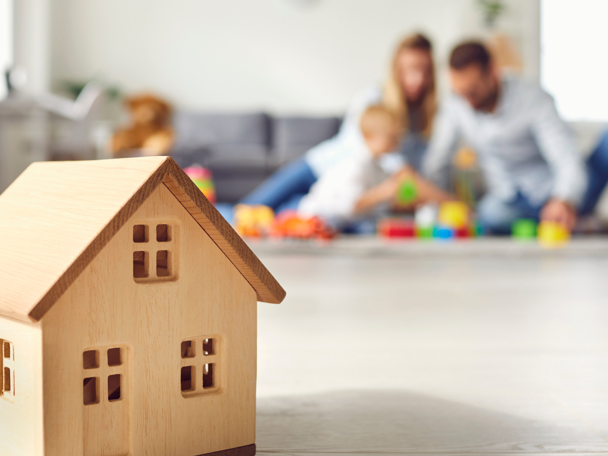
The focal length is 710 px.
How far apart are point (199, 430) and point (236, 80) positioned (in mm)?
6259

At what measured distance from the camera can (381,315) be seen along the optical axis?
44.3 inches

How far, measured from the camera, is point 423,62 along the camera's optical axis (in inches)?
131

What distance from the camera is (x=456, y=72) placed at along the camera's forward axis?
3.00 m

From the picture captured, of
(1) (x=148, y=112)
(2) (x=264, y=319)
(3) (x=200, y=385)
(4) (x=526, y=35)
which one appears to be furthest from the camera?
(4) (x=526, y=35)

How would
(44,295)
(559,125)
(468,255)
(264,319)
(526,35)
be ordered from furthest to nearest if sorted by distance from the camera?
(526,35) > (559,125) > (468,255) > (264,319) > (44,295)

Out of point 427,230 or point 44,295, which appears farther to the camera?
point 427,230

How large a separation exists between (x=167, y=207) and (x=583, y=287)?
4.33 ft

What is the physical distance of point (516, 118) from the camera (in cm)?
300

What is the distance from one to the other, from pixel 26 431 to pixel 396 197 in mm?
2807

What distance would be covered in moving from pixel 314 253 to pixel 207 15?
4605 millimetres

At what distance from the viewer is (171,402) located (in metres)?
0.42

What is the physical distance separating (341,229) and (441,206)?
454 millimetres

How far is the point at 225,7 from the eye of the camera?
6.46 meters

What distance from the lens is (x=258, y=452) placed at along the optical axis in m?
0.48

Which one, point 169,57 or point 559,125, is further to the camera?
point 169,57

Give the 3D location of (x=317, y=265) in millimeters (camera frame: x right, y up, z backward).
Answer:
(39, -106, -1991)

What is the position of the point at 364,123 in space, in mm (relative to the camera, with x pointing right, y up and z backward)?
(279, 482, -3255)

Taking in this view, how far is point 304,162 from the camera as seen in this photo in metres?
3.56

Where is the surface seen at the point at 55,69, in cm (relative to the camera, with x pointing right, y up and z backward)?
(-221, 141, -631)

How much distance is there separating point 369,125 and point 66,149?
2580mm

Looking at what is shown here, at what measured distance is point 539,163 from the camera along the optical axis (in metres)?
3.12

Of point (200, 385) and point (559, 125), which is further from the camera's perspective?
point (559, 125)
